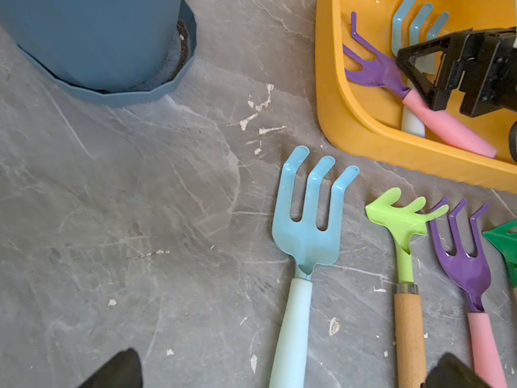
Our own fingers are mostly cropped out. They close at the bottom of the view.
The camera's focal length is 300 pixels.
so is the pink handle at (449, 129) left of the tool tip or what
A: No
B: Yes

A

gripper pushed 47 cm where it points... still short of the pink handle at (449, 129)?
A: Yes
B: No

B

up or down, end-effector frame, gripper line to the pink handle at (449, 129), how far
[centimeters] Roughly is fine.

up by 1 cm

